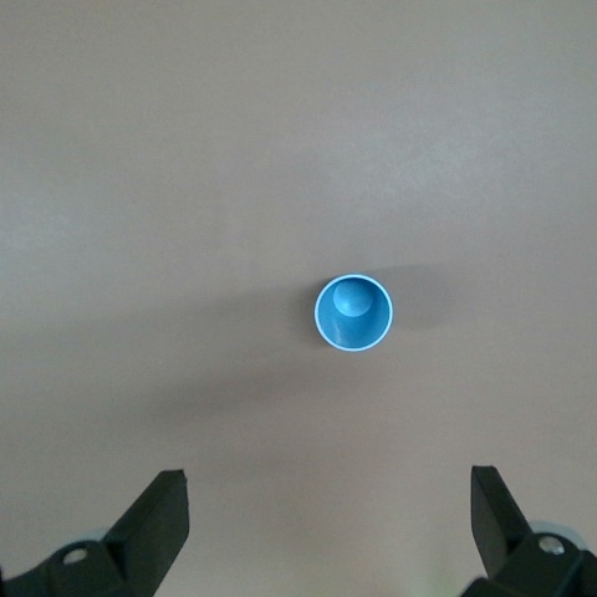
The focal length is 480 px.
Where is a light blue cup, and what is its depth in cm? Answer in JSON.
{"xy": [353, 311], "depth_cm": 57.9}
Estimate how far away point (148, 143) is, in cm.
54.3
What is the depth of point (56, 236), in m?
0.561
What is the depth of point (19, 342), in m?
0.583
